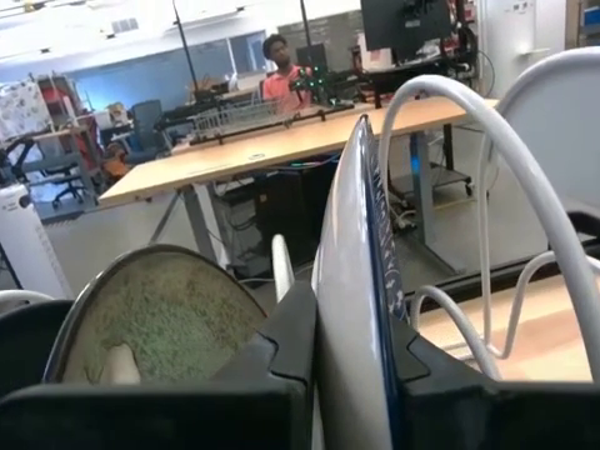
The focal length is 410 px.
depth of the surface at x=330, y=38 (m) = 4.5
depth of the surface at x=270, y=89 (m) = 3.1
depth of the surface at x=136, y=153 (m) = 5.0
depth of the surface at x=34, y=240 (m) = 1.5
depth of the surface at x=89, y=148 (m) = 5.0
